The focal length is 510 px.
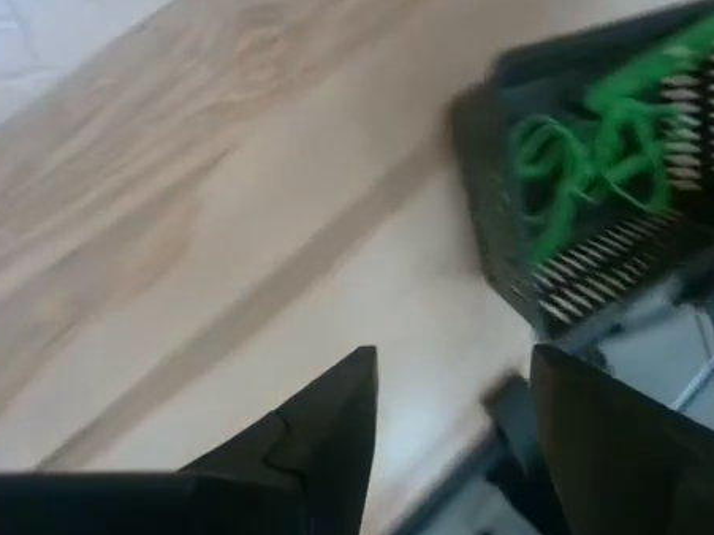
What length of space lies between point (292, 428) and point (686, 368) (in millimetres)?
363

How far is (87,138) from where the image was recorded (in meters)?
0.18

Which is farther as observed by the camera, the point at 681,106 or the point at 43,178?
the point at 681,106

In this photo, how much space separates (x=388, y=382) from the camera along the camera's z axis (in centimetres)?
24.3

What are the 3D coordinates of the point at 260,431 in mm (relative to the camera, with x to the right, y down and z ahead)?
(-12, 22, 69)

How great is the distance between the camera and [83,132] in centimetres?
17.8

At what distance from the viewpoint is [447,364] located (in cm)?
25.5

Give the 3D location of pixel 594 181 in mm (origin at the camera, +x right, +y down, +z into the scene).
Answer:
(122, -44, 252)

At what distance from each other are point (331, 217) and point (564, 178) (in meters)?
0.12

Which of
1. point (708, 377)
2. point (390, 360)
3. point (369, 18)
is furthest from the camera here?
point (708, 377)

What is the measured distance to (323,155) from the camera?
0.21 metres

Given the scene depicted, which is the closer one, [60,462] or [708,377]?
[60,462]

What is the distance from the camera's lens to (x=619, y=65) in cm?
23.3

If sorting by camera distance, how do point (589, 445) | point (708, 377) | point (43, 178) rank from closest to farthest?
point (589, 445)
point (43, 178)
point (708, 377)

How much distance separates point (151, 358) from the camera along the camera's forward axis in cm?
20.1

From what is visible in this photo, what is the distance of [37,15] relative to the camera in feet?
0.55

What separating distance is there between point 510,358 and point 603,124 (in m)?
0.13

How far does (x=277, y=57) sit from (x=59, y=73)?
0.230 feet

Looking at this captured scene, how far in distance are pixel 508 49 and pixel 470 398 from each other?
0.570 feet

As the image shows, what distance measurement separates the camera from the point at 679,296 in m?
0.28

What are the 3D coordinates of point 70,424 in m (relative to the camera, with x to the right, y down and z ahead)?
(-0.102, 0.057, 0.195)

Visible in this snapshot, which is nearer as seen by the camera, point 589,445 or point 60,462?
point 589,445

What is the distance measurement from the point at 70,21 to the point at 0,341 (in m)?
0.11
